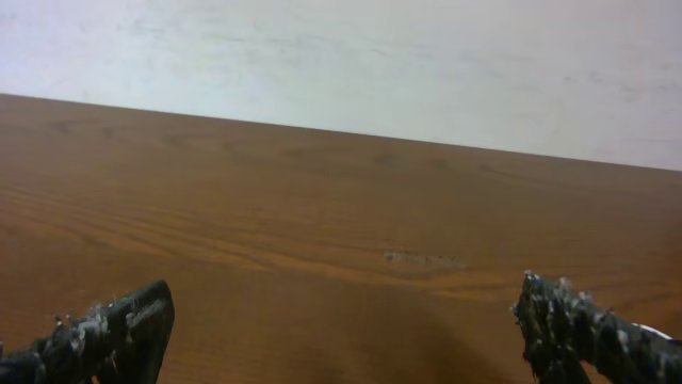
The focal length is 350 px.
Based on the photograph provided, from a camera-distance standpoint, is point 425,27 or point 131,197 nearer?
point 131,197

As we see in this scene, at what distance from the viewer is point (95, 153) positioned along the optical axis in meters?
0.489

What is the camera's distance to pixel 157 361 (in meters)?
0.092

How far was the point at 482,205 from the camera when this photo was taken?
0.444 meters

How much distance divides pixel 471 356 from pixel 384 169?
0.294 meters

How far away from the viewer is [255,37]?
1.822ft

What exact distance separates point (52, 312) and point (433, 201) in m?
0.398

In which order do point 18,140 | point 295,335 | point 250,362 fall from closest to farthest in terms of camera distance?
point 250,362 → point 295,335 → point 18,140

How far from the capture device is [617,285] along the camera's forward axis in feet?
1.114

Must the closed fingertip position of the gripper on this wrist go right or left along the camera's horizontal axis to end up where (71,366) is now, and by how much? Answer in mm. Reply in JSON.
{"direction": "left", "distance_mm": 51}

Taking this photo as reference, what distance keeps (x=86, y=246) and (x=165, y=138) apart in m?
0.253

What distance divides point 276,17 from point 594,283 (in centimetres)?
54.0

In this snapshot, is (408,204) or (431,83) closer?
(408,204)

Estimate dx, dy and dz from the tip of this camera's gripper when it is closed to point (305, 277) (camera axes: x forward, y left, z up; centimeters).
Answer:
(22.6, 3.0, -4.6)

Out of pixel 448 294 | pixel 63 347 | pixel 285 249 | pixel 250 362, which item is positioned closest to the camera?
pixel 63 347

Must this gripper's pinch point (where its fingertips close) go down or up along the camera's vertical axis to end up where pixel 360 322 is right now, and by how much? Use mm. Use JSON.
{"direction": "down", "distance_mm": 74}

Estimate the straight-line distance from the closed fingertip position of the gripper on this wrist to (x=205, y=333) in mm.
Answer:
213

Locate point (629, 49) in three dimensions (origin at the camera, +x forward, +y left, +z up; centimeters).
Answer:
(51.1, -43.5, 21.0)

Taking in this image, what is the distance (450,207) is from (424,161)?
0.400 ft

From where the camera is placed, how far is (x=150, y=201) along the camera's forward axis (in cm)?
40.4

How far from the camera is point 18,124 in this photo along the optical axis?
547 millimetres

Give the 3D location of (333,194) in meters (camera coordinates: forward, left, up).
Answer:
(0.442, 0.006, -0.006)

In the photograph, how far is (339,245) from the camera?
36.2cm

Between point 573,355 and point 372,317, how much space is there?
233 mm

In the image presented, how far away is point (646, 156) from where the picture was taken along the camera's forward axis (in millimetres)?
582

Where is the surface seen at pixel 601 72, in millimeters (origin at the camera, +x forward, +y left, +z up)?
(528, -407, 182)
